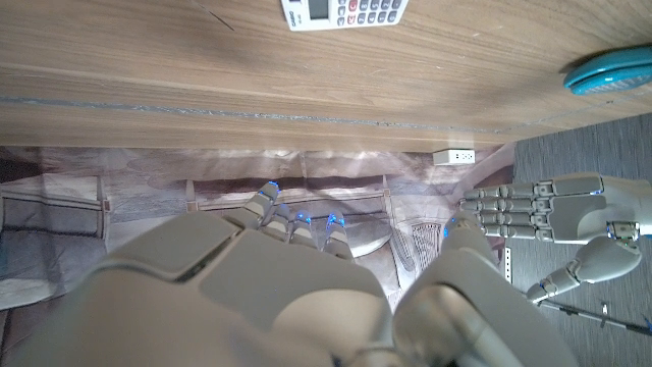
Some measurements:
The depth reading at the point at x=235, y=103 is 315 millimeters.
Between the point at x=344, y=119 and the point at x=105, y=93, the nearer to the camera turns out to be the point at x=105, y=93.
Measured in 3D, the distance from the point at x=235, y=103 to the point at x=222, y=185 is 288 millimeters.
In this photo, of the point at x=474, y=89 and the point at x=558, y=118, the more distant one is the point at x=558, y=118.
